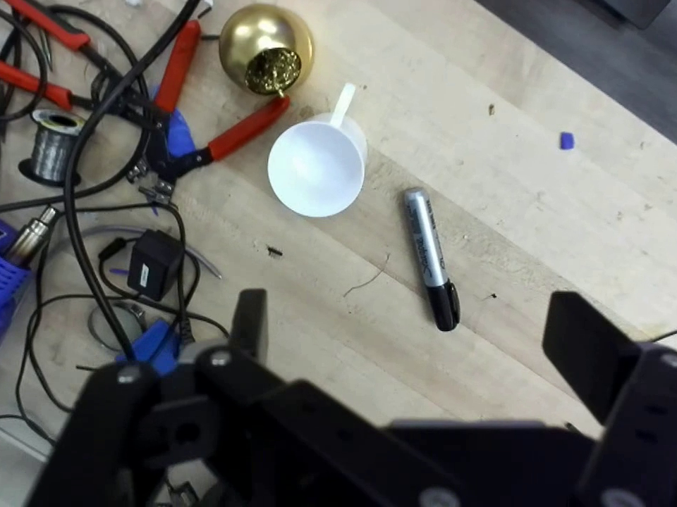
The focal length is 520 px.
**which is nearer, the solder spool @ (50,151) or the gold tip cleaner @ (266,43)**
the gold tip cleaner

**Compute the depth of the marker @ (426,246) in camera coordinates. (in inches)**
roughly 18.1in

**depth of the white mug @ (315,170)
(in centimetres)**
roughly 38.8cm

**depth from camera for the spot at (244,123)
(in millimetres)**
roughly 450mm

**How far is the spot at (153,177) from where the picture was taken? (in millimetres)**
roughly 490mm

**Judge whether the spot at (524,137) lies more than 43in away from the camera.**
no

